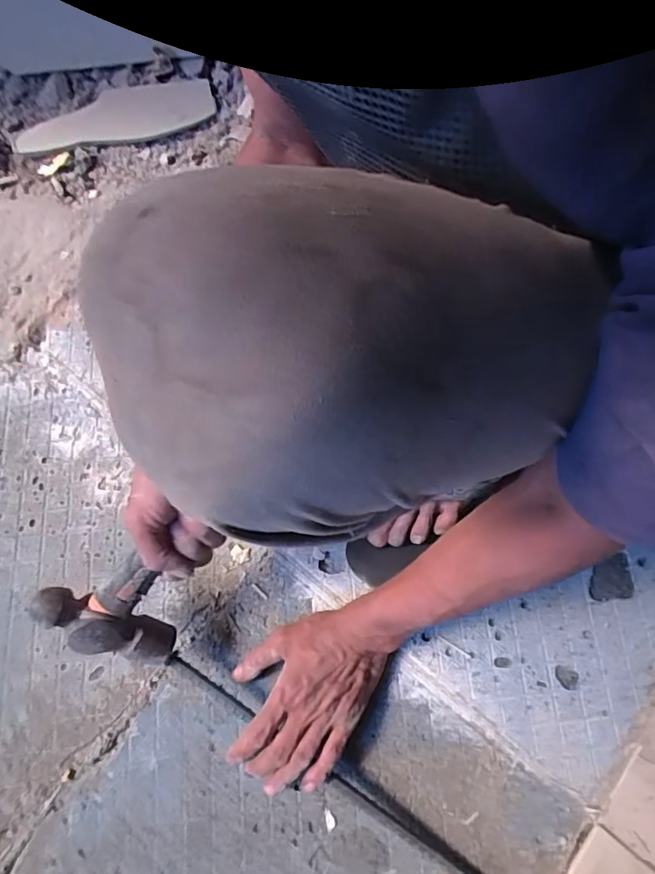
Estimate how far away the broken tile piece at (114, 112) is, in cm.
73.7
